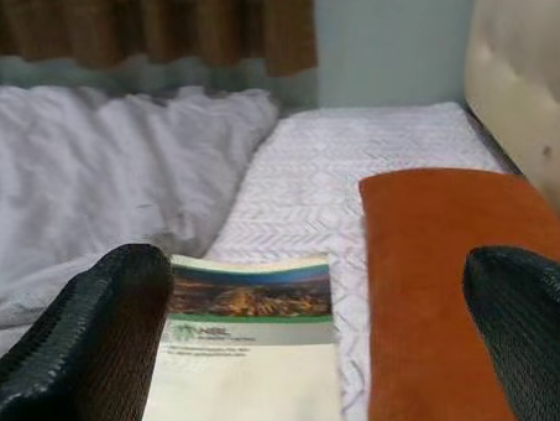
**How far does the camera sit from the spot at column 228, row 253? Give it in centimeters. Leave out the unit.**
67.3

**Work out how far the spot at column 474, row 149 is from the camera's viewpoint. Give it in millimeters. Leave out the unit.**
900

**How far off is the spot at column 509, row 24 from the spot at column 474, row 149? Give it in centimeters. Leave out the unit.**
21.3

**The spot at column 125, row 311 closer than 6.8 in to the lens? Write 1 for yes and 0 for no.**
1

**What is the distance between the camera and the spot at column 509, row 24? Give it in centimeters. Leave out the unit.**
79.8

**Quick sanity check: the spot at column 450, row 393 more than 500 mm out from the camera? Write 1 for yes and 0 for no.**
0

